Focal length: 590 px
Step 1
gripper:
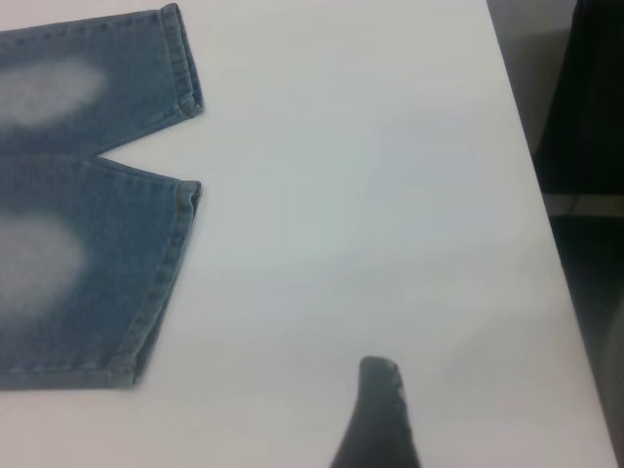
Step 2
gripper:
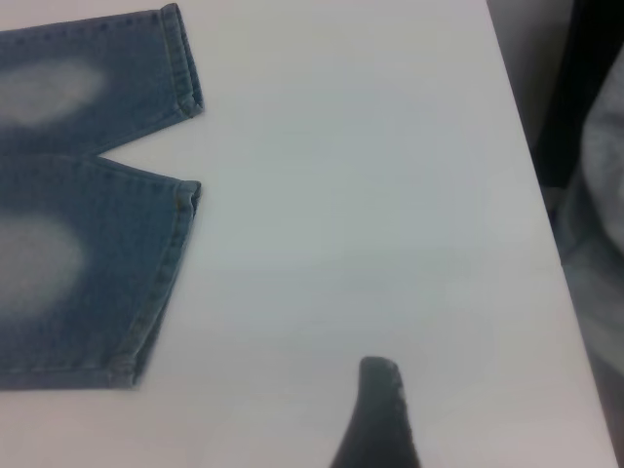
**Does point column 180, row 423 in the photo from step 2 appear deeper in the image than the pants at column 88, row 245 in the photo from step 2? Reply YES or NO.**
NO

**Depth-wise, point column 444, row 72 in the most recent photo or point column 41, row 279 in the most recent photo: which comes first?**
Point column 41, row 279 in the most recent photo

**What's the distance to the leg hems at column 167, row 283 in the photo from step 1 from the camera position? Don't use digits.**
Four hundred seventy-four millimetres

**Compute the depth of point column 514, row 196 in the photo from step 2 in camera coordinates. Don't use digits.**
Four hundred ninety-eight millimetres

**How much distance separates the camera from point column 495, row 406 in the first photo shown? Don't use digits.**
Four hundred one millimetres

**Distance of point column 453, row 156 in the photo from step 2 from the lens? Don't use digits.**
Five hundred twenty-seven millimetres

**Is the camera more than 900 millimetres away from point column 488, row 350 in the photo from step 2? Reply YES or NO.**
NO

